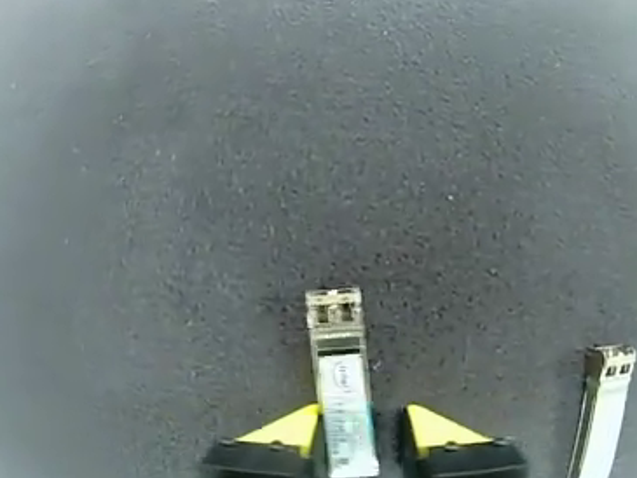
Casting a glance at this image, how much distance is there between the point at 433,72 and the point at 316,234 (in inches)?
2.52

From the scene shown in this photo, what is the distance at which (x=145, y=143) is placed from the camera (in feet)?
0.377

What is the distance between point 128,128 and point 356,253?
3.69 inches

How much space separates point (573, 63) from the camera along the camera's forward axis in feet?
0.327

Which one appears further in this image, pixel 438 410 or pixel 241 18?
pixel 241 18

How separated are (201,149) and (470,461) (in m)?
0.115

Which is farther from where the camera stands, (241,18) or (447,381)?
(241,18)

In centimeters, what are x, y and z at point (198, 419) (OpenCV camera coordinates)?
(-4.0, 5.5, 10.1)

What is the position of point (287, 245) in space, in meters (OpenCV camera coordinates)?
(-0.009, 0.002, 0.104)

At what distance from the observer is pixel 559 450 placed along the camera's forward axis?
85 millimetres

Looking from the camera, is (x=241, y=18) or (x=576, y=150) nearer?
(x=576, y=150)

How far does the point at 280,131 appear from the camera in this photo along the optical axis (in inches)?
4.28

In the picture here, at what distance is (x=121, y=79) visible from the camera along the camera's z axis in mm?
121

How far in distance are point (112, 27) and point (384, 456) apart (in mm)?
199

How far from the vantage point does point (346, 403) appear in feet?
0.305

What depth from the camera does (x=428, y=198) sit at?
10.1cm

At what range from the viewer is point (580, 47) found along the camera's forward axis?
0.100 meters

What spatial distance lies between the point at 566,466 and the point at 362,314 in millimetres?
90

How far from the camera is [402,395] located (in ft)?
0.312

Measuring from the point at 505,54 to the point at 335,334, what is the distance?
0.351 feet

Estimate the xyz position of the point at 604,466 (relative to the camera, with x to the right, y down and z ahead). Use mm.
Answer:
(95, 76, 77)
